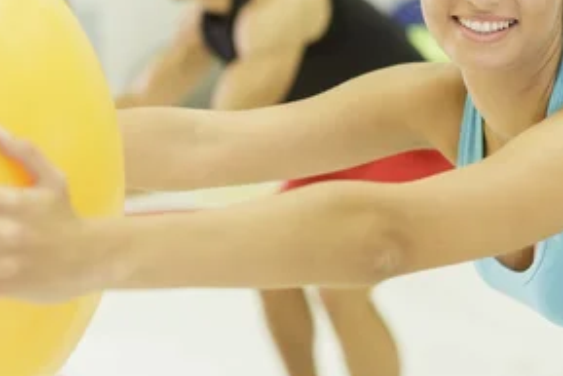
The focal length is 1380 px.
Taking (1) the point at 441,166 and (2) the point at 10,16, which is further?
(1) the point at 441,166

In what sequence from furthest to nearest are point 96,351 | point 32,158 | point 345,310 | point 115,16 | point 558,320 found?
point 115,16 > point 96,351 > point 345,310 > point 558,320 > point 32,158

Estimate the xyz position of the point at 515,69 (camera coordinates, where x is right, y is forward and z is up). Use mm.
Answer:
(275, 1640, 140)

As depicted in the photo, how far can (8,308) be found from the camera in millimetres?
1299

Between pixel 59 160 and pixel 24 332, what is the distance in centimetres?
17

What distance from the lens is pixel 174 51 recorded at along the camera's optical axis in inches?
141

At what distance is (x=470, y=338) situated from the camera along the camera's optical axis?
4385mm

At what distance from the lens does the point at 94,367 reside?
4294 mm

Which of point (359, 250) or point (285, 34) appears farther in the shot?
point (285, 34)

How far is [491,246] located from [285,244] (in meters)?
0.21

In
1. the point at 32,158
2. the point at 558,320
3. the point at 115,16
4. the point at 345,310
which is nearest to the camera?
the point at 32,158

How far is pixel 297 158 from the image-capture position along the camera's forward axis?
1827 millimetres

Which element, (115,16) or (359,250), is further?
(115,16)

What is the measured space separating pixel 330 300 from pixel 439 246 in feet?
5.90

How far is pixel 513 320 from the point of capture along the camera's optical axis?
4.52 m

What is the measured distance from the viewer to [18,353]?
136 centimetres

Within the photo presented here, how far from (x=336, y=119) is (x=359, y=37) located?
1.59m

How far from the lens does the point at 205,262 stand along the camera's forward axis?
124 centimetres

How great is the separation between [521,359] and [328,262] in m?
2.98

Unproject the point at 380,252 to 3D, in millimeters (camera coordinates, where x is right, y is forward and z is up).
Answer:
(92, 1291, -60)

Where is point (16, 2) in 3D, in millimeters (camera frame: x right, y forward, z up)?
(-270, 1391, 189)

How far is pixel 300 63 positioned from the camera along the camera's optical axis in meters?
3.36

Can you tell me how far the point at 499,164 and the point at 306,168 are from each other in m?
0.52
